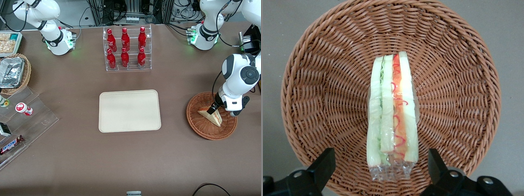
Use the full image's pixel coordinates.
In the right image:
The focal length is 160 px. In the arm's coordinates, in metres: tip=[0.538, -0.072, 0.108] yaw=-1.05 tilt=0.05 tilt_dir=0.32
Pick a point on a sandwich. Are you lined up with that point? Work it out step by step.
Sandwich: pixel (392, 106)
Going straight down, the gripper lands at: (382, 150)
Offset right in the image ~ 0.011 m
Offset up in the image ~ 0.046 m
Image right, in the arm's axes = (cos(yaw), sin(yaw)) = (cos(-1.05), sin(-1.05)) = (0.498, -0.867)
Image up, in the arm's axes = (-sin(yaw), cos(yaw)) = (0.867, 0.498)
Move = offset right * image right + offset up * image up = 0.011 * (0.498, -0.867) + 0.046 * (0.867, 0.498) = (0.045, 0.013) m
New position = tip + move = (0.538, -0.072) + (0.045, 0.013) = (0.583, -0.059) m
Length of the move = sqrt(0.045**2 + 0.013**2) = 0.047 m
Lined up (within 0.02 m)? 0.047 >= 0.02, so no
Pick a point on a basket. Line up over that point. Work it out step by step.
Basket: pixel (312, 81)
Going straight down, the gripper lands at: (382, 150)
Offset right in the image ~ -0.107 m
Offset up in the image ~ 0.072 m
Image right, in the arm's axes = (cos(yaw), sin(yaw)) = (cos(-1.05), sin(-1.05)) = (0.498, -0.867)
Image up, in the arm's axes = (-sin(yaw), cos(yaw)) = (0.867, 0.498)
Move = offset right * image right + offset up * image up = -0.107 * (0.498, -0.867) + 0.072 * (0.867, 0.498) = (0.009, 0.129) m
New position = tip + move = (0.538, -0.072) + (0.009, 0.129) = (0.547, 0.057) m
Length of the move = sqrt(0.009**2 + 0.129**2) = 0.129 m
Lined up before the move (within 0.02 m)? 0.129 >= 0.02, so no
